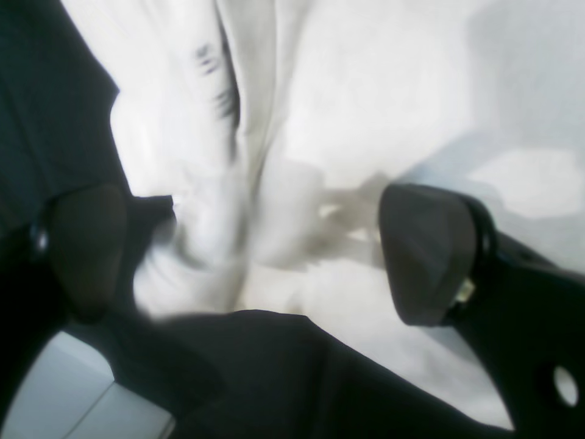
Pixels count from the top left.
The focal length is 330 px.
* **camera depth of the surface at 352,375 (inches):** 9
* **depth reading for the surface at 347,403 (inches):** 10
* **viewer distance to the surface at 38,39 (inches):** 7
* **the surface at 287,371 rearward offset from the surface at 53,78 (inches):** 3
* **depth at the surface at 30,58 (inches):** 7
